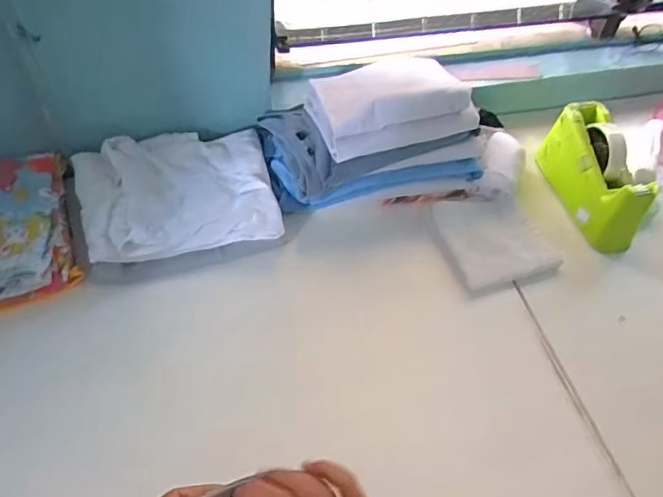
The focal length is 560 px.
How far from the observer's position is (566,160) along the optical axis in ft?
2.66

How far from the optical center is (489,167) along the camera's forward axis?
79.8cm

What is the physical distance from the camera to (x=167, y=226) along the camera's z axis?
0.72 metres

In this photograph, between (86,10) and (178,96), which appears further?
(178,96)

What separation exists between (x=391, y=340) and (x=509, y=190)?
0.27 m

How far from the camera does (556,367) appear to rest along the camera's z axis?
0.66m

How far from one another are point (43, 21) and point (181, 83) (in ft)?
0.57

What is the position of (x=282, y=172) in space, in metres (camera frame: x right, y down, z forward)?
(-0.067, -0.103, 0.765)

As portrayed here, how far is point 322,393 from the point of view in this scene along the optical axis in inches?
32.61

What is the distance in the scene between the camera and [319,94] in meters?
0.75

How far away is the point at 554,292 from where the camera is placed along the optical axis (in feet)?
2.77

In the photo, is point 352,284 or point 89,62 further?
point 352,284

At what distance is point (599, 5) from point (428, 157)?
1.602 feet

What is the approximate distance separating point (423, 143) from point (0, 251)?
1.716ft

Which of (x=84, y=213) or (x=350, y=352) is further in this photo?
(x=350, y=352)

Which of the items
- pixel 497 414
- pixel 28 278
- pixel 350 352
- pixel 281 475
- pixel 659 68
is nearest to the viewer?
pixel 281 475

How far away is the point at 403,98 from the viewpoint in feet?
2.31

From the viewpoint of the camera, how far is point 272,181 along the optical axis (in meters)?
0.77

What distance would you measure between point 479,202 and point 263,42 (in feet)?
1.20

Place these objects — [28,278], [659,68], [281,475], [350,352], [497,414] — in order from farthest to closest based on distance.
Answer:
[659,68] → [350,352] → [497,414] → [28,278] → [281,475]

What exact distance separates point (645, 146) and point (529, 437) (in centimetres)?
52.1

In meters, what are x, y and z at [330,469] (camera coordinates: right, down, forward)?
(-0.001, 0.151, 0.385)

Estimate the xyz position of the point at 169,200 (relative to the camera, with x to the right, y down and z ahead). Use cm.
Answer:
(-21.4, -6.4, 74.5)
